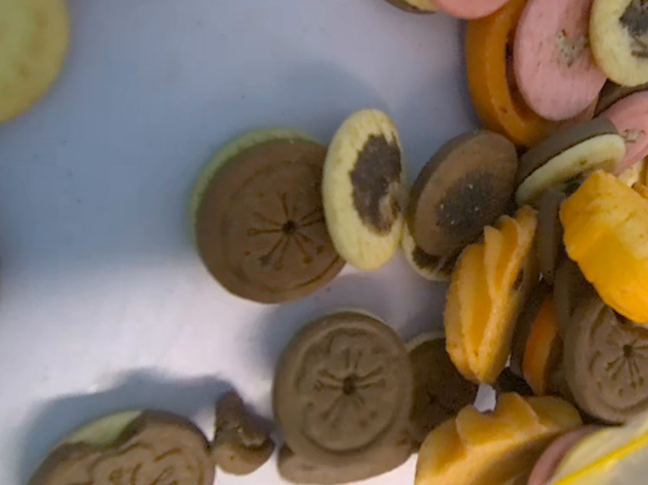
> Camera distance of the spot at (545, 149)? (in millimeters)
I'd estimate 125mm.
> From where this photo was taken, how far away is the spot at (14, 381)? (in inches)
It's roughly 4.6in from the lens.
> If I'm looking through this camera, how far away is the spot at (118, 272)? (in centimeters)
Depth: 11.7cm.
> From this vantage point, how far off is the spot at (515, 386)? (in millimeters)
Somewhere near 128mm.
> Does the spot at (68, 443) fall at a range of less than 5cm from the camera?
No
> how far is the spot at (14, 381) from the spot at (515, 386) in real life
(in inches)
Roughly 3.8in.
